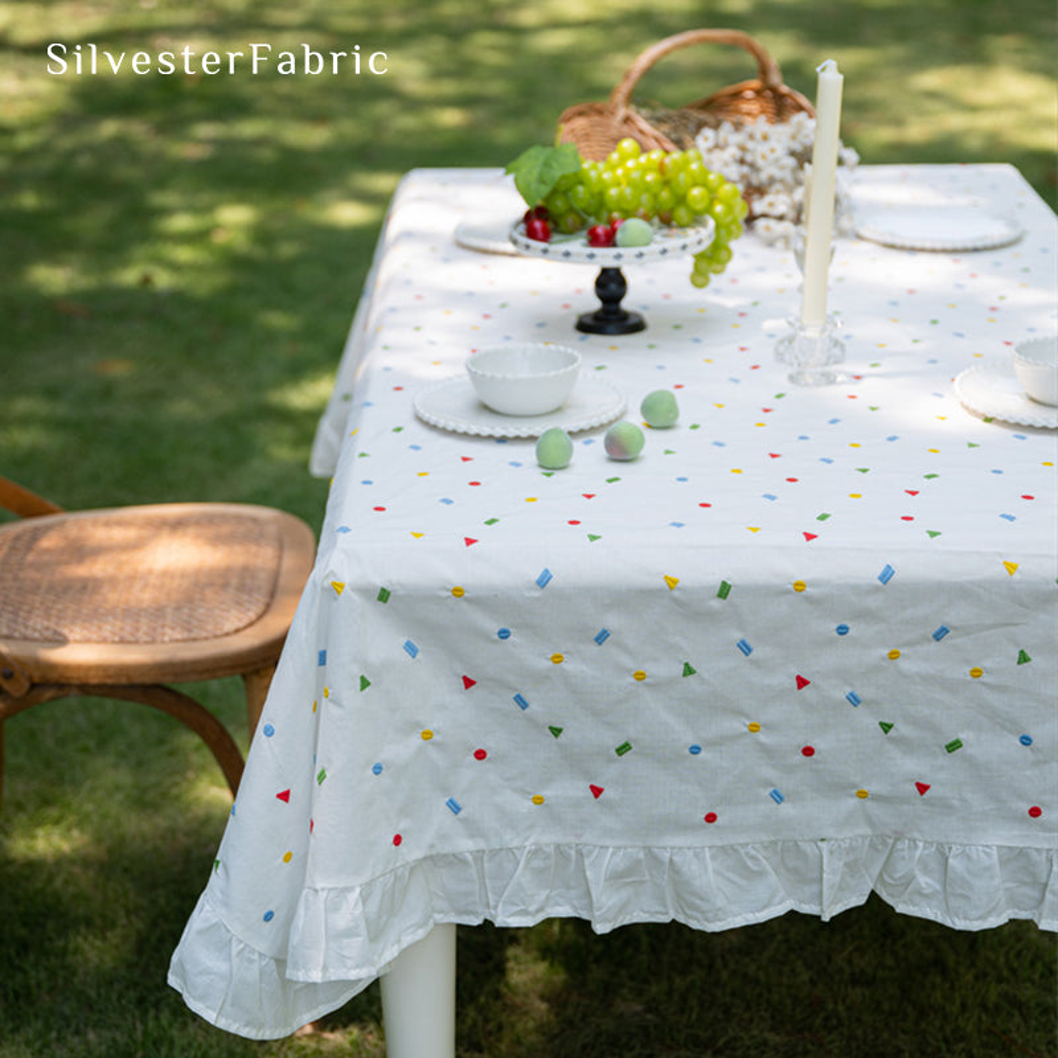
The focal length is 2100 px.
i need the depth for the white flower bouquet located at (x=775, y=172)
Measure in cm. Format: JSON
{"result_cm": 271.4}
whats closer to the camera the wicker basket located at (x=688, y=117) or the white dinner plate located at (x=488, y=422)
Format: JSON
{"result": "white dinner plate"}
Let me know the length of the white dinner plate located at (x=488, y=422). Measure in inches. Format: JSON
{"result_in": 8.3}
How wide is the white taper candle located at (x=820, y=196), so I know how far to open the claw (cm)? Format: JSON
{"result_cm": 2.5}
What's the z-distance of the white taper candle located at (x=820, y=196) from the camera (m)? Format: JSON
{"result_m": 2.177}
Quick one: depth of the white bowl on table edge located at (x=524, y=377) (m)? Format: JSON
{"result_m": 2.080}
